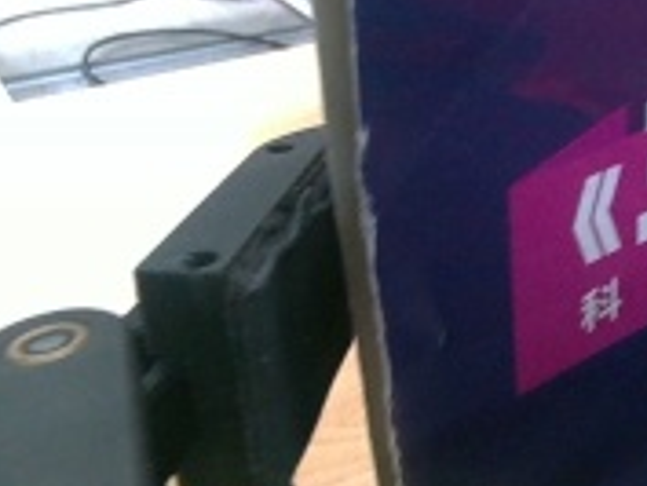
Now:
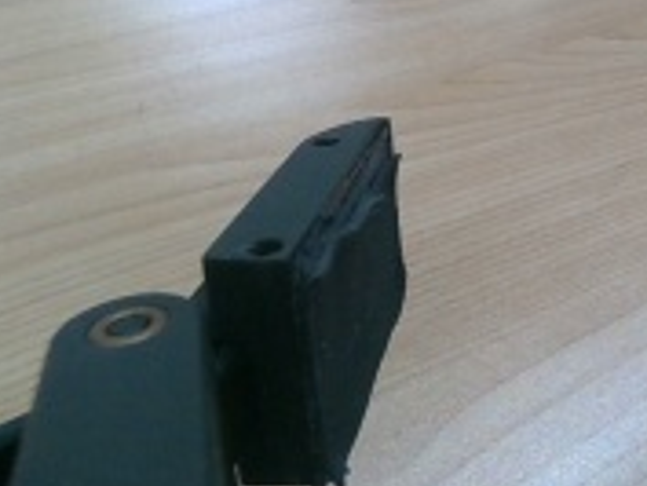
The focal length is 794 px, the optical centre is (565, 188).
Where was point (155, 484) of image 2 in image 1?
on the gripper
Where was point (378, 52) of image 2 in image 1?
hidden
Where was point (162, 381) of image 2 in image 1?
on the gripper
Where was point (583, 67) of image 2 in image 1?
hidden
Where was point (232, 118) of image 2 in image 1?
out of view
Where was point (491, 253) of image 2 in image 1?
out of view
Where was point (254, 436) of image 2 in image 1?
on the gripper
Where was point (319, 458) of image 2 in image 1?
on the gripper
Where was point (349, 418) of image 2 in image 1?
on the gripper
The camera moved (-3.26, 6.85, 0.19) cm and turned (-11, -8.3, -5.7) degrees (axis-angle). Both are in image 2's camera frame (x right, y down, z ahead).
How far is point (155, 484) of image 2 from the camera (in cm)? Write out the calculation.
Match in image 1: it moves with the camera, so can't triangulate
Depth by eye: about 5.5 cm
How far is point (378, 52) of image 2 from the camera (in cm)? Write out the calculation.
Match in image 1: hidden, so can't triangulate
Depth by eye: about 26.7 cm
